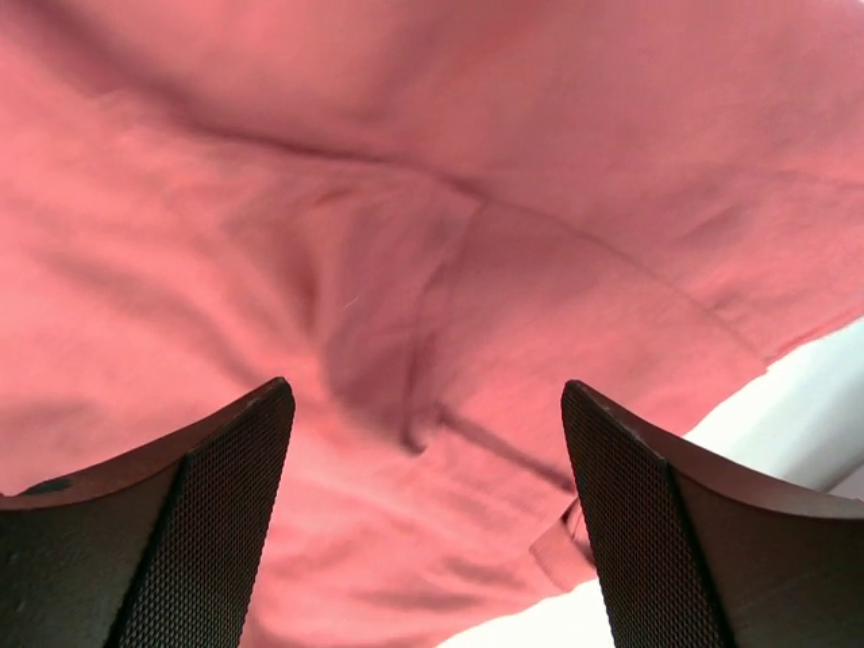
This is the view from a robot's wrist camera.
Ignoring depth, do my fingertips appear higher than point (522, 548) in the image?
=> yes
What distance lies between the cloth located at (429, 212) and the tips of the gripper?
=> 2 in
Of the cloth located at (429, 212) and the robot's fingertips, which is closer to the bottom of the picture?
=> the robot's fingertips
